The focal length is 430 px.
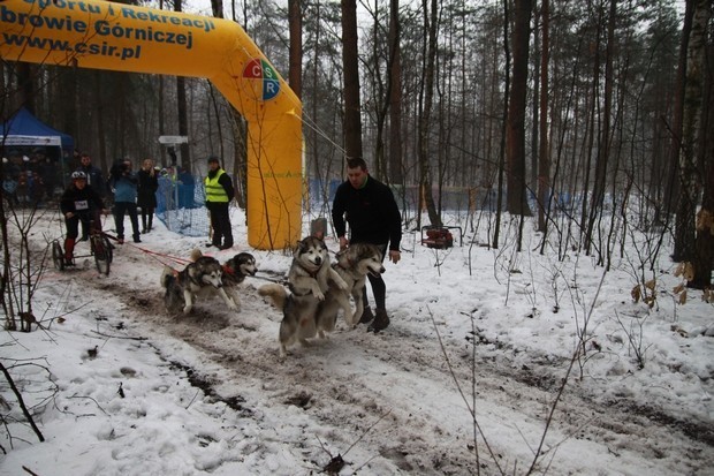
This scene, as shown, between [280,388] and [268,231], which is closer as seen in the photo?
[280,388]

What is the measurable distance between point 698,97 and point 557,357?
4966 mm

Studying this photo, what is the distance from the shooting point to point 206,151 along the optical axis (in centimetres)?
4881

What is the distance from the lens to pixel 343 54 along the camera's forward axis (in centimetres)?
838

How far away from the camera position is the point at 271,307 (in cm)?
566

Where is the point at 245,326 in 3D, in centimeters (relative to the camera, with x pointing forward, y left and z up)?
(497, 130, -103)

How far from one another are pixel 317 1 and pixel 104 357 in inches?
701

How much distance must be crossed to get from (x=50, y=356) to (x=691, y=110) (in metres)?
8.42

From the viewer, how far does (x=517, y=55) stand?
12.8 meters

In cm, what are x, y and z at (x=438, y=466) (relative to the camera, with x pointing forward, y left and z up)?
(259, -49, -139)

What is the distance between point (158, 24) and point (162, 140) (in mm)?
5148

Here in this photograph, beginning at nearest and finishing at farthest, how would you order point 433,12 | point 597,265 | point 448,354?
1. point 448,354
2. point 597,265
3. point 433,12

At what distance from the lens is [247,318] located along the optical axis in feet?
17.1

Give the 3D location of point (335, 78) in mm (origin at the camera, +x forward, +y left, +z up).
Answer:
(21625, 1081, 8067)

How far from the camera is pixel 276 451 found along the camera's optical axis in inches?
105

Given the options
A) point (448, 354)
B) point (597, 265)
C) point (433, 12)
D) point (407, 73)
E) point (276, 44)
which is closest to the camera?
point (448, 354)

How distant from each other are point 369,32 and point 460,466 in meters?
17.2

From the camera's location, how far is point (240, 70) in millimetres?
7953

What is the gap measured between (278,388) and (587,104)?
18.9 meters

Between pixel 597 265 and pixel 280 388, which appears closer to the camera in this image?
pixel 280 388

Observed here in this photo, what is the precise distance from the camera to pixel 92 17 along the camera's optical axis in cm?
659

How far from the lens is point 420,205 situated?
36.1 feet
